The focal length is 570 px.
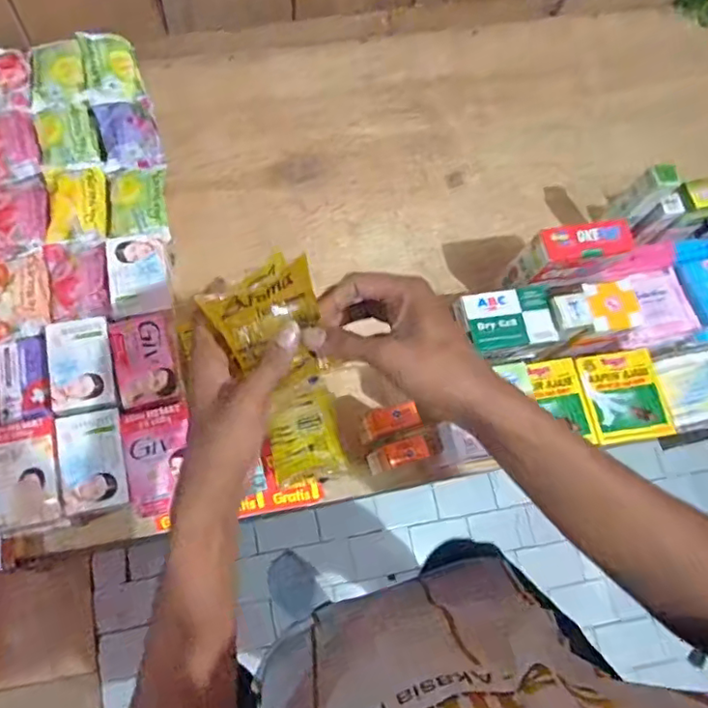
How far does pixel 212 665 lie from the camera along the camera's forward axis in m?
0.358

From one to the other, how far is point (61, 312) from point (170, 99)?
0.328 meters

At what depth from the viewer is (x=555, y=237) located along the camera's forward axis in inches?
23.38

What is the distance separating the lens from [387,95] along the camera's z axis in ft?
2.556

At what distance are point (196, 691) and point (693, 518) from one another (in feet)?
1.075

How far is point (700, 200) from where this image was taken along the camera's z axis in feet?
2.261

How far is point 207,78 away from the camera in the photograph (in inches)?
29.71

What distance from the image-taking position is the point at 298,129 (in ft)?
2.487

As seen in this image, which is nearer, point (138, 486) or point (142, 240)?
point (138, 486)

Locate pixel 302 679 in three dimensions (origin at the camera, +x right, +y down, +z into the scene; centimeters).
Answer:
(-4.8, 28.7, 50.5)

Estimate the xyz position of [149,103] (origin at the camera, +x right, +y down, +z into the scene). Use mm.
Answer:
(-258, -312, 694)

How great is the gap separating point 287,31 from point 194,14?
0.131 meters

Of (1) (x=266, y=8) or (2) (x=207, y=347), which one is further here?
(1) (x=266, y=8)

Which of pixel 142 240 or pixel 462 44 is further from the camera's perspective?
pixel 462 44

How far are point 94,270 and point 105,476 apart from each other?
223 millimetres

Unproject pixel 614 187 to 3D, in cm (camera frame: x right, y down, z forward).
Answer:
(33.6, -21.8, 78.9)

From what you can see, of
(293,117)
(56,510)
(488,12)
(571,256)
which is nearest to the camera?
(56,510)

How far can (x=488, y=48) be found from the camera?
2.732 ft

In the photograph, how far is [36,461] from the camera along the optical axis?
514mm

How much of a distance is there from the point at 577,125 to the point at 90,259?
66.2 centimetres

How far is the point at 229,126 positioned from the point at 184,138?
6.4 centimetres

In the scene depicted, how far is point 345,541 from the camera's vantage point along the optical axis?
136.0cm

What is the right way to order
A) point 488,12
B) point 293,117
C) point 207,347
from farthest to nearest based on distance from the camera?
1. point 488,12
2. point 293,117
3. point 207,347
